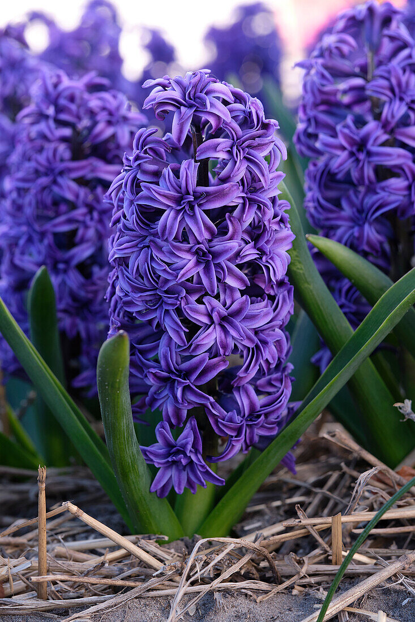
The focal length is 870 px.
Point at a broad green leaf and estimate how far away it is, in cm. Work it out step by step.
Position in the image: (128, 443)
Opposite edges: (104, 342), (153, 532)
Apparent size = √((153 - 104)² + (532 - 342)²) = 196 px
Physical size ≈ 6.9 cm
Distance from the camera = focal length × physical size / apparent size = 870 × 6.9 / 196 = 30.6 cm
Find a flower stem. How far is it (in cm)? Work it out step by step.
Position in the image: (194, 507)
Opposite edges: (183, 530), (215, 465)
Apparent size = √((215 - 183)² + (530 - 465)²) = 72 px
Physical size ≈ 2.8 cm
Distance from the camera = focal length × physical size / apparent size = 870 × 2.8 / 72 = 33.8 cm
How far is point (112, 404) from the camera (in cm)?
29.5
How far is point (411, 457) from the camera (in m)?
0.37
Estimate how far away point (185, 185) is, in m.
0.30
